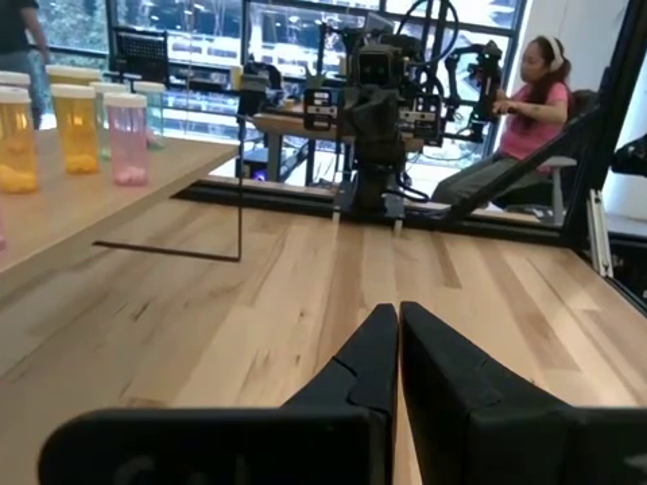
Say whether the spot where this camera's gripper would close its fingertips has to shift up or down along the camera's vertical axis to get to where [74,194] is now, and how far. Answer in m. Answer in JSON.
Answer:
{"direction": "up", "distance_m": 0.051}

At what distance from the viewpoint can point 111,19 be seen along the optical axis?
4.28m

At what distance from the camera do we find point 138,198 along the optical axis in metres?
0.30

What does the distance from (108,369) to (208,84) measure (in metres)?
4.39

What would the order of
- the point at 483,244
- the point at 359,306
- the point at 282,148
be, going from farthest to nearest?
the point at 282,148
the point at 483,244
the point at 359,306

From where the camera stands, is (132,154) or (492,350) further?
(492,350)

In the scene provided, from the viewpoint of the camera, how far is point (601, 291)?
584 mm

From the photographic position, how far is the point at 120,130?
325mm

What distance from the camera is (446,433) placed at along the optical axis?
0.07 m

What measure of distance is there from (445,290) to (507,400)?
19.92 inches

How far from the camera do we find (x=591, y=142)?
2.193ft

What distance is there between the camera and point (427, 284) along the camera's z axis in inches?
21.80

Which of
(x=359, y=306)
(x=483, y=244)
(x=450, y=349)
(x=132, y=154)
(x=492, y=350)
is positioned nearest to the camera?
(x=450, y=349)

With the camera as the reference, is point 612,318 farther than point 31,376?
Yes

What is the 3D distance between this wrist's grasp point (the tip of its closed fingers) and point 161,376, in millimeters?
301

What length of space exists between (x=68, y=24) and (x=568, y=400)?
17.377 feet

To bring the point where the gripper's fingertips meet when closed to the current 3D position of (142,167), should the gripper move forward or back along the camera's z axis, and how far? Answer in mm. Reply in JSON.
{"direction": "forward", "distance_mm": 227}

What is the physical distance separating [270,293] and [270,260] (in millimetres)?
90

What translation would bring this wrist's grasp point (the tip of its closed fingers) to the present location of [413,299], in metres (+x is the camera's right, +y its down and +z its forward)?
(0.089, 0.048, 0.407)

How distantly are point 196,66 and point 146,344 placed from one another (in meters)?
4.40

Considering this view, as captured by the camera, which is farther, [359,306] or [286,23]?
[286,23]

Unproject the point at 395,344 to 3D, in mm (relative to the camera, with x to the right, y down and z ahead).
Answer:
(13, 19, 80)

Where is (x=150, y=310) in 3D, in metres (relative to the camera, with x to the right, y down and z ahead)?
(-0.171, 0.068, 0.447)

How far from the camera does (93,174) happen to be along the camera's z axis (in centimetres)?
34.3

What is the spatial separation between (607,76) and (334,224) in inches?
19.22

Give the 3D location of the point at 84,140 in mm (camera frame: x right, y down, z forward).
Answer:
(-175, -75, 334)

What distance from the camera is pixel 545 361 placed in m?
0.42
